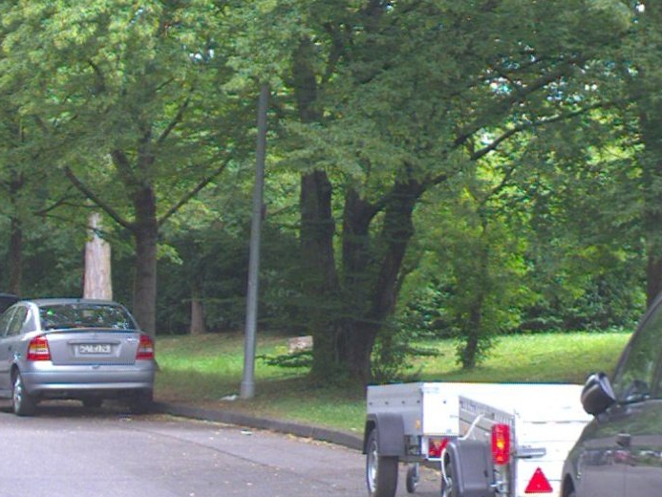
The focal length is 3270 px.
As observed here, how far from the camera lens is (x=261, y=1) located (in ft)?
120

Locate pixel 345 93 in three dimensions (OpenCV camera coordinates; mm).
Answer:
(182, -1934, 41058)

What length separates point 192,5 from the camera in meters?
35.7

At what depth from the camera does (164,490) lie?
24113 millimetres

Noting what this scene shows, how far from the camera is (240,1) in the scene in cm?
3636

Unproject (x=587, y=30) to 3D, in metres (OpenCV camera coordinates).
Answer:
(2.89, -2.44, 36.83)

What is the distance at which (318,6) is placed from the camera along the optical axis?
36033mm

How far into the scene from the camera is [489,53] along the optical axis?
37182mm

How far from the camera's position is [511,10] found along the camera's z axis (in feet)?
134

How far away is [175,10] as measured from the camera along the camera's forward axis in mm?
35608

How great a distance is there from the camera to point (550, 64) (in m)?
39.2
